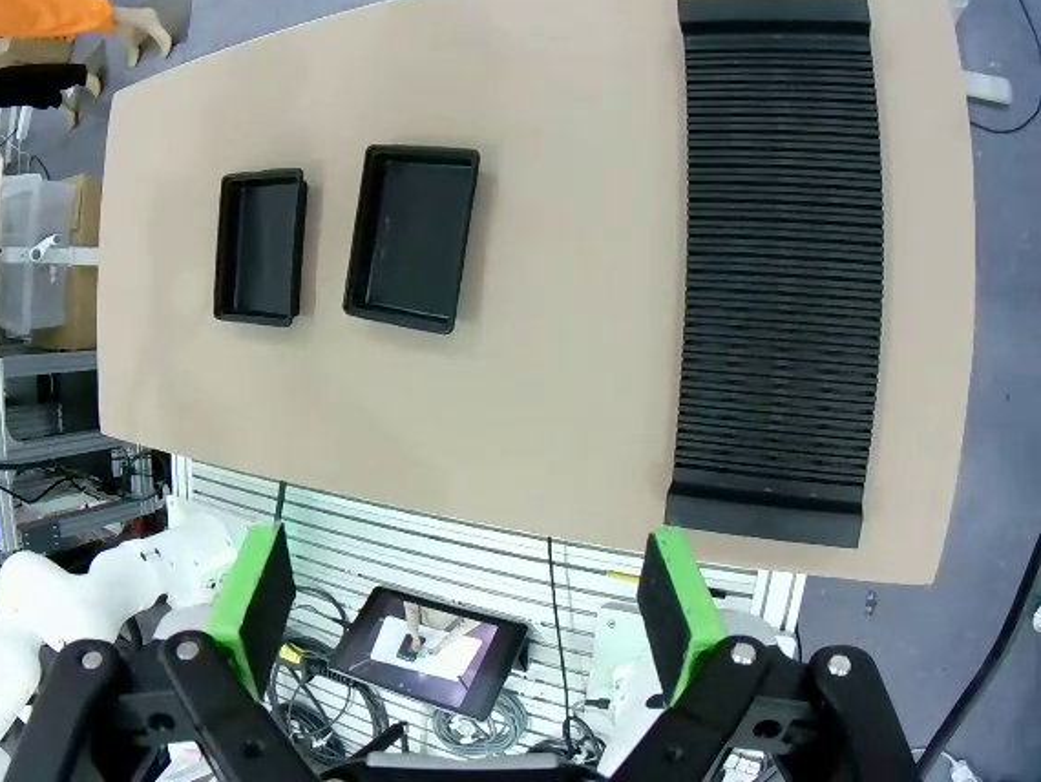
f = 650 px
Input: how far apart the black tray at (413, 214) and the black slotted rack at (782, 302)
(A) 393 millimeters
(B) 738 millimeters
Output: A
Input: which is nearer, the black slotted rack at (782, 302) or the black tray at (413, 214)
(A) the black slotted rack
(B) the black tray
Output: A
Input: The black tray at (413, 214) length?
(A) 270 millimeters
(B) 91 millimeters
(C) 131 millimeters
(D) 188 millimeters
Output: D
